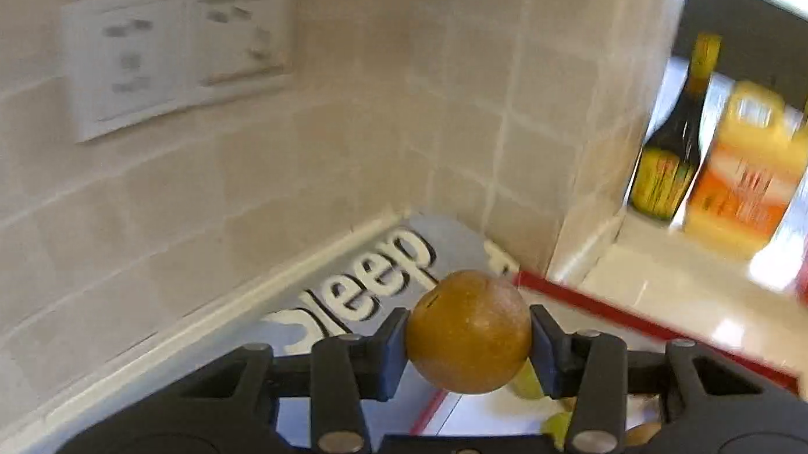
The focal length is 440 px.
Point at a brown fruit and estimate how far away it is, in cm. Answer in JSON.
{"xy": [466, 339], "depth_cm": 12.7}
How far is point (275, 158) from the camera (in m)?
0.33
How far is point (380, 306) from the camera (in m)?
0.39
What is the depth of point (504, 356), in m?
0.13
